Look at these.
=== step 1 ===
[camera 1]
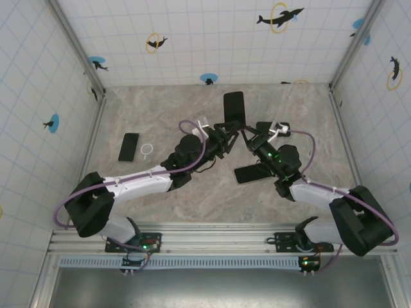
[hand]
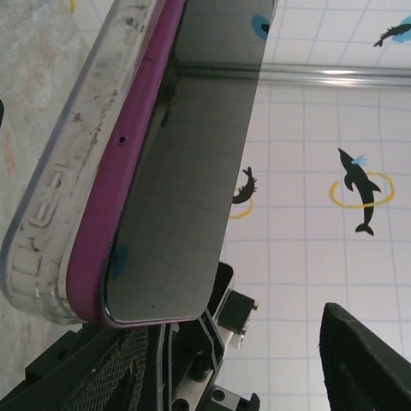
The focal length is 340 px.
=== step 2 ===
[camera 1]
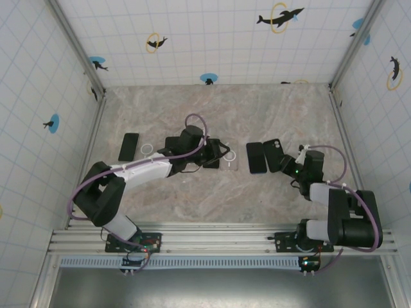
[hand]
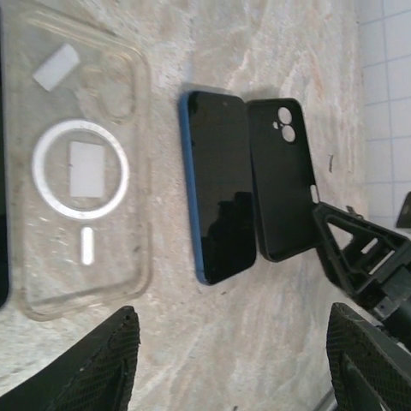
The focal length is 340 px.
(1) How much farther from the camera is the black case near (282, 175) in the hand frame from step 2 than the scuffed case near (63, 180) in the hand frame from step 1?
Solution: 27.8 centimeters
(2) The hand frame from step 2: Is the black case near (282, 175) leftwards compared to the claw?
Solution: no
